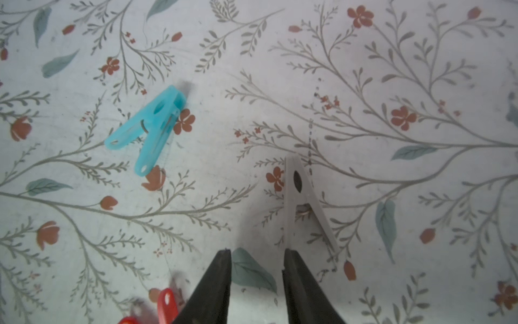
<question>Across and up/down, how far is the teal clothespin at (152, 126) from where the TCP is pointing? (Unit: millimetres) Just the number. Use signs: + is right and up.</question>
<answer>[-65, 54]</answer>
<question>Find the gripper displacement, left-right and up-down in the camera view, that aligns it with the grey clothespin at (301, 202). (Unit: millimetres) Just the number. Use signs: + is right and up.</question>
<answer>[27, 15]</answer>
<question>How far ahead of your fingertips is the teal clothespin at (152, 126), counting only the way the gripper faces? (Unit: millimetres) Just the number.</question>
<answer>46</answer>
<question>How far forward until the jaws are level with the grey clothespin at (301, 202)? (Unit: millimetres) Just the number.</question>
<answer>28</answer>
